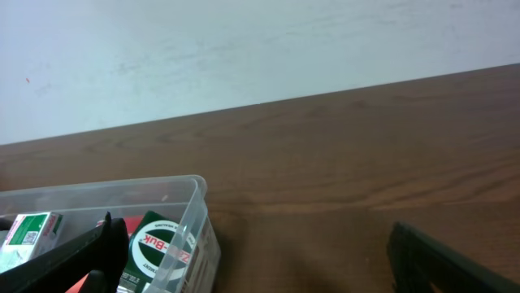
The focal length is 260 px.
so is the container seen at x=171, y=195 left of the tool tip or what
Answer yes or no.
Yes

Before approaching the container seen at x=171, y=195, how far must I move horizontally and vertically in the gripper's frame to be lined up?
9.0 cm to the left, 8.8 cm down

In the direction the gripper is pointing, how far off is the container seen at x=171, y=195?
15.2 cm

